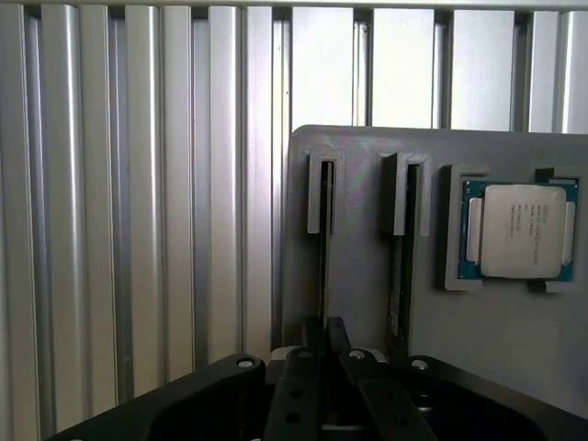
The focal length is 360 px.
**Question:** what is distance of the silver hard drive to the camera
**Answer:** The camera can't see the silver hard drive from here.

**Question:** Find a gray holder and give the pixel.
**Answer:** (358, 238)

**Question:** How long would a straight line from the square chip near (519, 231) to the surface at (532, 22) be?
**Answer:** A straight line from the square chip near (519, 231) to the surface at (532, 22) would be 10.7 cm long.

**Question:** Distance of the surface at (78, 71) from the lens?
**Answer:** The distance between the lens and the surface at (78, 71) is 17.7 cm.

